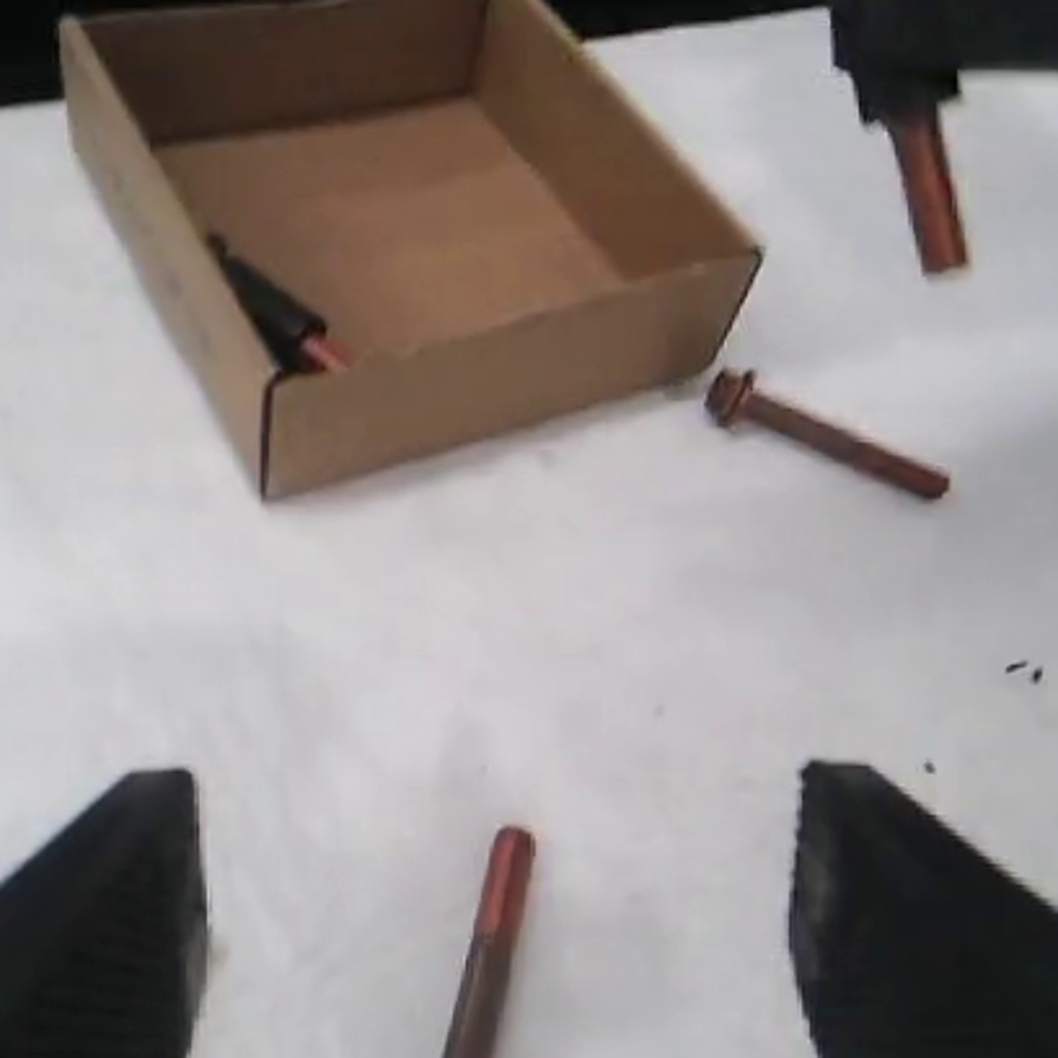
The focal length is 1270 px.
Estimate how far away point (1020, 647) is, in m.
0.354
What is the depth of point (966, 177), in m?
0.482
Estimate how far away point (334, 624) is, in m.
0.319
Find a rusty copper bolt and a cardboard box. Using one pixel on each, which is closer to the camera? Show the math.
Rusty copper bolt: pixel (735, 399), depth ~ 37.6 cm
Cardboard box: pixel (415, 151), depth ~ 42.6 cm
Comparison: 37.6 < 42.6
Answer: rusty copper bolt
